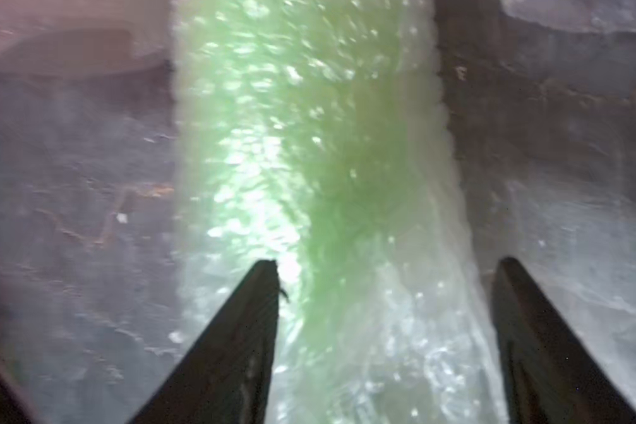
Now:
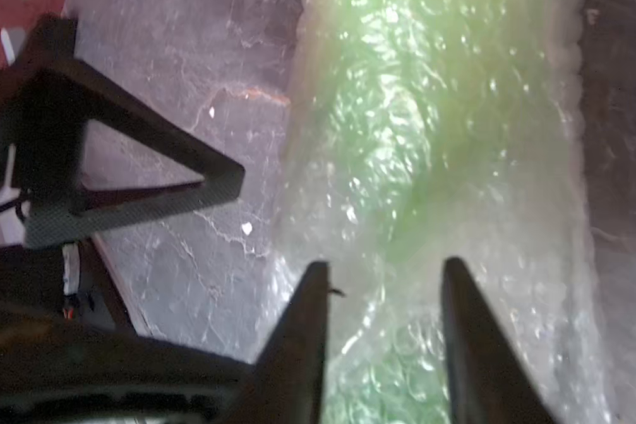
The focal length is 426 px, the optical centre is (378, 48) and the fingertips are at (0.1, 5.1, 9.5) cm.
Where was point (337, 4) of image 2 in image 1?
[200, 129]
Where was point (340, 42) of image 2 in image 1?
[209, 166]
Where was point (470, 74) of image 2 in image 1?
[331, 171]
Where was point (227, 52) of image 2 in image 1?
[130, 151]
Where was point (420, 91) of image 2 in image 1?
[287, 199]
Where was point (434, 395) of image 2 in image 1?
out of view
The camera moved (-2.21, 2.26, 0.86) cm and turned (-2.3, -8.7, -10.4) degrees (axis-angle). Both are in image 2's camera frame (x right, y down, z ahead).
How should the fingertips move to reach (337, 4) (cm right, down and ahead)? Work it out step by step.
Match in image 1: (200, 129)
Lens distortion: small, but non-square pixels can throw off triangulation
Depth ≈ 13.0 cm
Right of the camera ≈ -1.3 cm
Down from the camera ≈ -1.2 cm
From the fingertips = (right, down, depth) - fingertips = (-1.3, -1.2, 13.0) - (0.1, 5.1, 9.5) = (-1.4, -6.3, 3.5) cm
Is that point where the fingertips would close? no
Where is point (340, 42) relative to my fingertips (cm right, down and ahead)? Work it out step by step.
Match in image 1: (209, 166)
Lens distortion: small, but non-square pixels can throw off triangulation
Depth ≈ 12.6 cm
Right of the camera = (x - centre x) · depth / focal length = (340 - 378) · 12.6 / 426 = -1.1 cm
Down from the camera = (y - centre y) · depth / focal length = (42 - 48) · 12.6 / 426 = -0.2 cm
From the fingertips = (right, down, depth) - fingertips = (-1.1, -0.2, 12.6) - (0.1, 5.1, 9.5) = (-1.2, -5.3, 3.1) cm
Is that point where the fingertips would close? no
